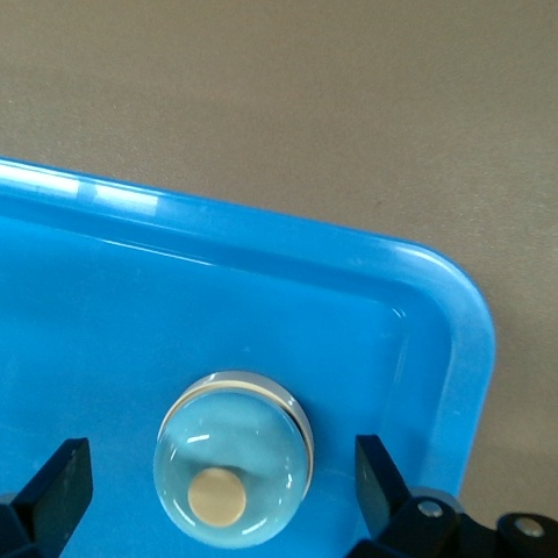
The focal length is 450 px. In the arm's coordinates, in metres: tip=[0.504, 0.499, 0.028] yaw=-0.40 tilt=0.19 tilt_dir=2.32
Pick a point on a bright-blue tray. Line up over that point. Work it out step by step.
Bright-blue tray: at (226, 290)
Where the gripper would land: (223, 444)
Error right in the picture: about -0.004 m
Error up in the picture: about 0.055 m
Picture right, in the arm's axes = (cos(yaw), sin(yaw)) = (cos(-0.40), sin(-0.40)) = (0.921, -0.389)
Picture up, in the arm's axes = (-sin(yaw), cos(yaw)) = (0.389, 0.921)
Move = error right * picture right + error up * picture up = -0.004 * (0.921, -0.389) + 0.055 * (0.389, 0.921) = (0.018, 0.052) m
Target = tip + move = (0.504, 0.499) + (0.018, 0.052) = (0.522, 0.551) m
Distance to move = sqrt(0.018^2 + 0.052^2) = 0.055 m
Lined up before the move (within 0.02 m)? 0.055 >= 0.02, so no
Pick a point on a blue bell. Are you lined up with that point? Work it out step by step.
Blue bell: at (233, 472)
Where the gripper would land: (223, 444)
Error right in the picture: about 0.006 m
Error up in the picture: about -0.005 m
Picture right, in the arm's axes = (cos(yaw), sin(yaw)) = (cos(-0.40), sin(-0.40)) = (0.921, -0.389)
Picture up, in the arm's axes = (-sin(yaw), cos(yaw)) = (0.389, 0.921)
Move = error right * picture right + error up * picture up = 0.006 * (0.921, -0.389) + (-0.005) * (0.389, 0.921) = (0.004, -0.007) m
Target = tip + move = (0.504, 0.499) + (0.004, -0.007) = (0.508, 0.492) m
Distance to move = sqrt(0.004^2 + (-0.007)^2) = 0.008 m
Lined up (within 0.02 m)? 0.008 < 0.02, so yes
